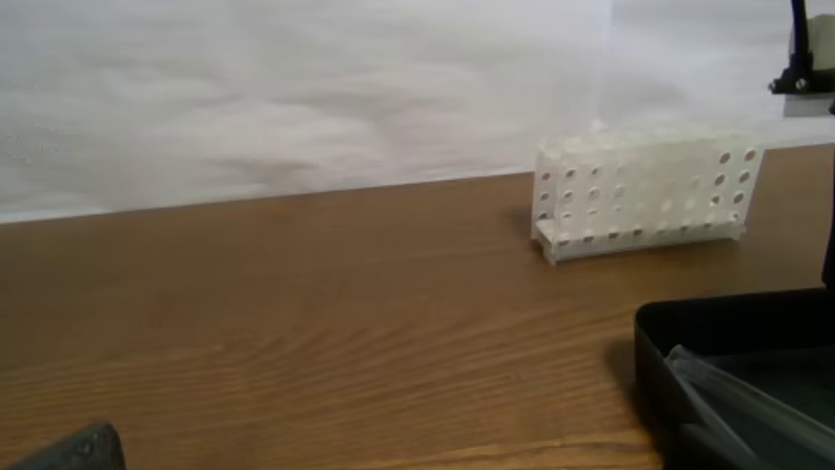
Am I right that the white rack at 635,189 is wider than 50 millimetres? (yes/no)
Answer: Yes.
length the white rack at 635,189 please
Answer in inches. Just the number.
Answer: 7
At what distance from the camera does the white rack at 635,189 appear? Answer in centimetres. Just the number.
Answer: 45
